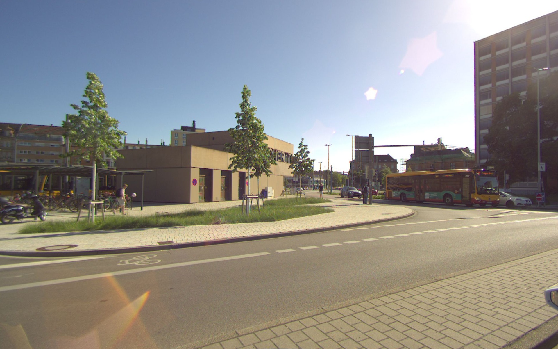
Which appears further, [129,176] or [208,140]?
[208,140]

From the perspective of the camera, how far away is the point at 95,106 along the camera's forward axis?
11.6m

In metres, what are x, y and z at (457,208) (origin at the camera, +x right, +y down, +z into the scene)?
(11.19, 1.96, 18.22)

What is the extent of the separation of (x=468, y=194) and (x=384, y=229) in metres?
17.9

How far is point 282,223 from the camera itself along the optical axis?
10439 millimetres

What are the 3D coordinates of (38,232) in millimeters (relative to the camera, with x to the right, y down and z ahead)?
(-7827, 1737, 9217)

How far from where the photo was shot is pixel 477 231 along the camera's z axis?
29.2 feet

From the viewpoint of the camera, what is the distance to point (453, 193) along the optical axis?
24.4m

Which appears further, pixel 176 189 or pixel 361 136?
pixel 361 136

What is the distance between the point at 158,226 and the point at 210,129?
24.6m

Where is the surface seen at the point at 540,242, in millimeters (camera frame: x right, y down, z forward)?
(6450, 1573, 7130)

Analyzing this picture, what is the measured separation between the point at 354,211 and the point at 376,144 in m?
12.4

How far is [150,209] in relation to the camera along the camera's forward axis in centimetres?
1810

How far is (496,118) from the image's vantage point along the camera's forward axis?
45.6 meters

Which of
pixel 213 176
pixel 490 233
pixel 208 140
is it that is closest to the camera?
pixel 490 233

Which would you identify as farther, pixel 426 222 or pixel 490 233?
pixel 426 222

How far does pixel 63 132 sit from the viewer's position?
11191 mm

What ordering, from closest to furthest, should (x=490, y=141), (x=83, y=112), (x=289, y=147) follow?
(x=83, y=112)
(x=289, y=147)
(x=490, y=141)

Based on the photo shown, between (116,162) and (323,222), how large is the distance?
2353 cm

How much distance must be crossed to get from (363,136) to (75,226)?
22900 mm

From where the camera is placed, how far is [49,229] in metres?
10.0

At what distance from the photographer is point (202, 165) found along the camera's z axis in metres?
24.7

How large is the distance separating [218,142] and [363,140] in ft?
53.1
